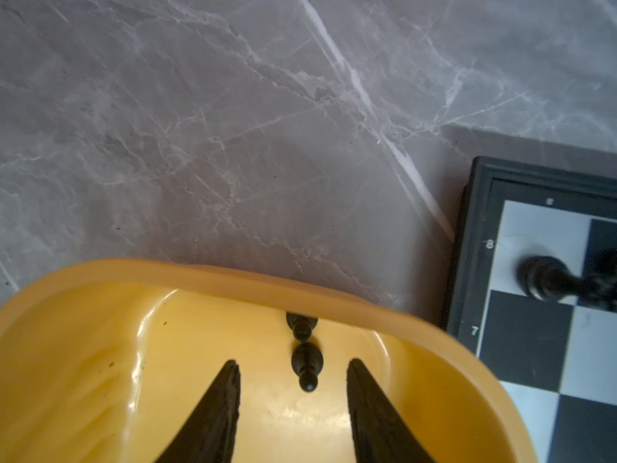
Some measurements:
Prompt: What's the spacing between the jaw tips and the yellow tray seen at (173, 272)? Answer in cm.
Response: about 5.6 cm

